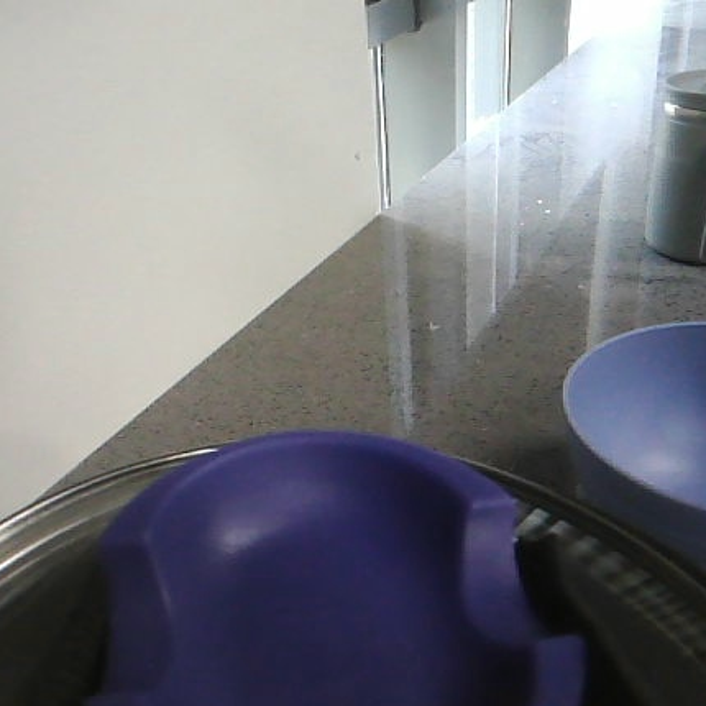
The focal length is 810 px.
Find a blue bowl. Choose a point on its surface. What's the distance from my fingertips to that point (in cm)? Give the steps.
Where the fingertips would meet: pixel (326, 590), depth ≈ 11.6 cm
Blue bowl: pixel (322, 623), depth ≈ 11.0 cm
Forward = object depth − fingertip depth = 11.0 − 11.6 = -0.6 cm
Right of the fingertips ≈ -0.1 cm
Down from the fingertips ≈ 0.2 cm
Straight-line distance = √(forward² + right² + down²) = √((-0.6)² + (-0.1)² + 0.2²) = 0.6 cm
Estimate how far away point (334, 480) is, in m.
0.122
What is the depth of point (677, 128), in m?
0.583
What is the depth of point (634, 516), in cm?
36.0
